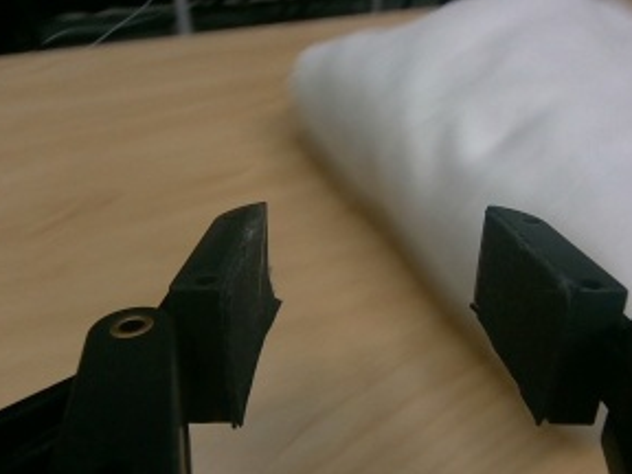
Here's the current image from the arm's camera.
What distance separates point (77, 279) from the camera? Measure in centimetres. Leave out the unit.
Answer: 22.3
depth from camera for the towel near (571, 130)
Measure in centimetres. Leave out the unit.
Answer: 19.3
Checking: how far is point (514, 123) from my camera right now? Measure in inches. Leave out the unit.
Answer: 7.8
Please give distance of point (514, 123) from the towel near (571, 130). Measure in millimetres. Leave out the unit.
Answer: 23
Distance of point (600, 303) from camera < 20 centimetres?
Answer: yes
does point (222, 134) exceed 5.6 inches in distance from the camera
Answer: yes
